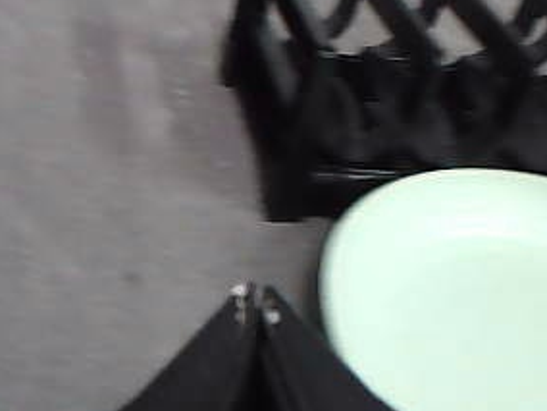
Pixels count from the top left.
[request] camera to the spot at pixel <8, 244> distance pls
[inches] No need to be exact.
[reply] Roughly 12 in.
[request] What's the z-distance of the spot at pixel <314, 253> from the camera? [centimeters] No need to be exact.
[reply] 35 cm from the camera.
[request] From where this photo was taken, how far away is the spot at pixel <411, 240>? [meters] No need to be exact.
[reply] Its depth is about 0.35 m.
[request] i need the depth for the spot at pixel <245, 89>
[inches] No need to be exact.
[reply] Maybe 17 in.
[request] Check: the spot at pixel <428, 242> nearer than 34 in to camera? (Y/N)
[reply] Y
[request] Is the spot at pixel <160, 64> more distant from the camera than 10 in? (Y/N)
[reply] Y
